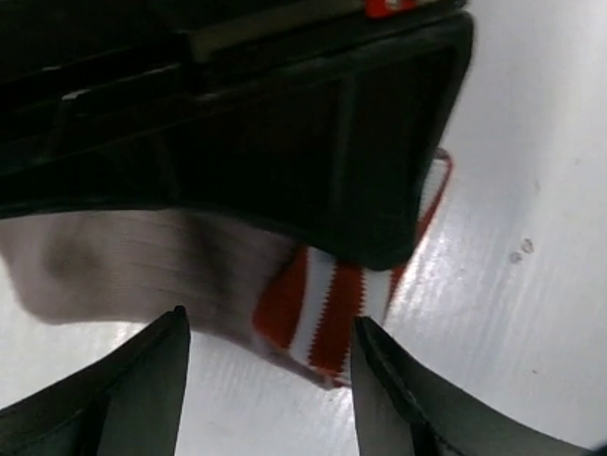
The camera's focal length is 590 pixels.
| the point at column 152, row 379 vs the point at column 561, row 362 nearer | The point at column 152, row 379 |
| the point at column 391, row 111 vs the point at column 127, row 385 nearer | The point at column 127, row 385 |
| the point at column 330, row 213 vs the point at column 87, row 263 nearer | The point at column 330, row 213 |
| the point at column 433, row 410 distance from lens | 86 mm |
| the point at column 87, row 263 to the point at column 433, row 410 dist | 128 mm |
